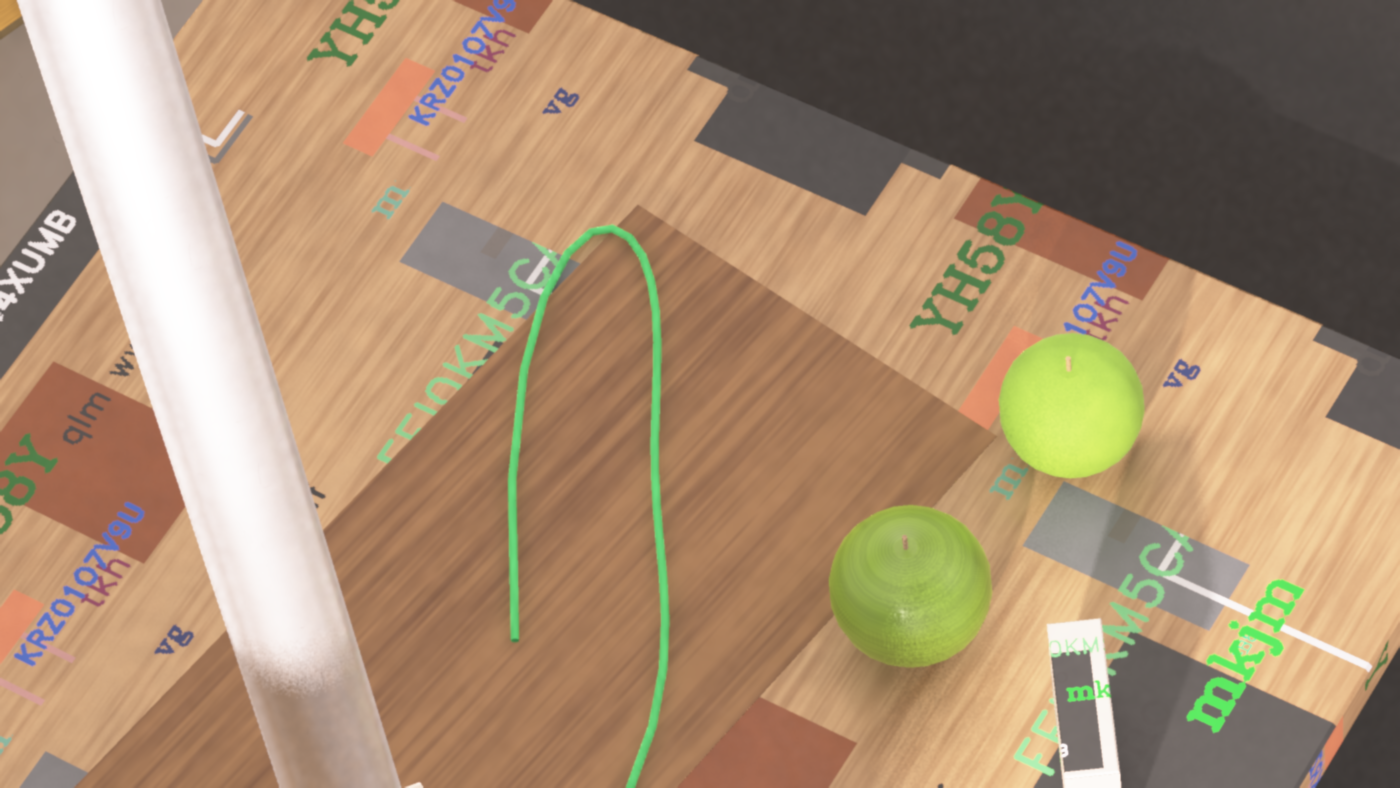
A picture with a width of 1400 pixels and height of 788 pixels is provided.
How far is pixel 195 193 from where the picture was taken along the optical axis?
88.94 inches

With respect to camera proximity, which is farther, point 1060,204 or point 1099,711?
point 1060,204

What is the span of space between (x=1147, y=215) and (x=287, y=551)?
88.8 centimetres

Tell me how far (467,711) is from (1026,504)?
0.982 feet

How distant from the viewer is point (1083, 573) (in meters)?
2.808

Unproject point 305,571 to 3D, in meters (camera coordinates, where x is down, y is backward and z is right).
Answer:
(0.077, -2.440, -0.171)

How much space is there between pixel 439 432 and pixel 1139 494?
360mm

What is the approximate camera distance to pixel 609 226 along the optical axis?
294.2 centimetres

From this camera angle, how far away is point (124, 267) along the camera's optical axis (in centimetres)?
228.0

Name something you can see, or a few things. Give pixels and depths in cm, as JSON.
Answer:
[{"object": "box", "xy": [1083, 705], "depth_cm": 268.6}]

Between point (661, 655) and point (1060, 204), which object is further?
point (1060, 204)

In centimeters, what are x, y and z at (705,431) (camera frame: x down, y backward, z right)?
(1.9, -287.4, 0.3)

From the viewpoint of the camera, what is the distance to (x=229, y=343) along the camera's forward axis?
2.322m

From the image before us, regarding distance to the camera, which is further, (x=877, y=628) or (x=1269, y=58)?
(x=1269, y=58)

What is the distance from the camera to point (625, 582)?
283.0 centimetres

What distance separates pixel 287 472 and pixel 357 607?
1.460ft

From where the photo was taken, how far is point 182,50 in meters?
3.036

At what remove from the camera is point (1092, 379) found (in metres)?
2.792
